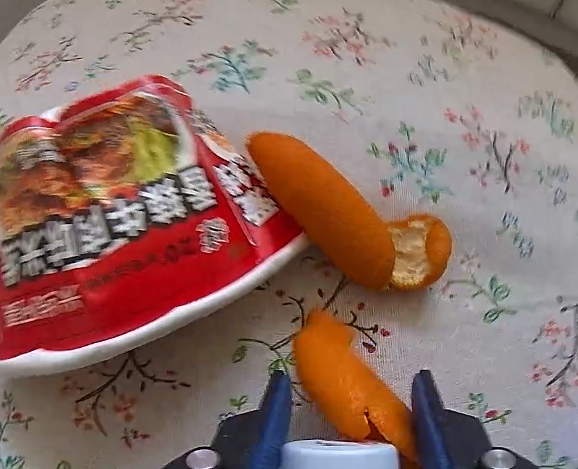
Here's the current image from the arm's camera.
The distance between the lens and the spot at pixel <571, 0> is 576 millimeters.
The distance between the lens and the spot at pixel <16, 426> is 130 millimeters.
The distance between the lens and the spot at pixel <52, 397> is 137 millimeters.
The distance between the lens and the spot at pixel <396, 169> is 182 millimeters.
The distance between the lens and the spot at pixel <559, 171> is 195 millimeters.
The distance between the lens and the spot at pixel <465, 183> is 182 millimeters.
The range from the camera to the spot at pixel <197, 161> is 136 millimeters.
